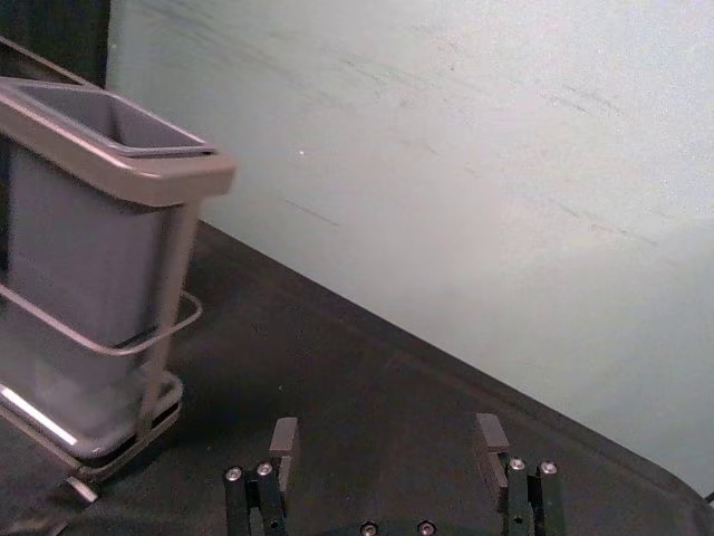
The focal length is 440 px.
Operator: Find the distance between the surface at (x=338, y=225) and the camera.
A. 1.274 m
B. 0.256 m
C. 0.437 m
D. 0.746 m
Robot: D
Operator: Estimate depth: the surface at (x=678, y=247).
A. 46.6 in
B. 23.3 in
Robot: B
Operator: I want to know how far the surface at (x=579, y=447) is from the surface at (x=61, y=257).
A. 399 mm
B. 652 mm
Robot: A
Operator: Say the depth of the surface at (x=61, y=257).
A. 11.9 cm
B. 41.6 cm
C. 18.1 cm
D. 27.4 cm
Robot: C
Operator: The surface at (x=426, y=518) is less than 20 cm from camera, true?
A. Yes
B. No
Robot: B
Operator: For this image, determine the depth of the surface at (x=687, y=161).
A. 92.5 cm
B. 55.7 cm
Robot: B
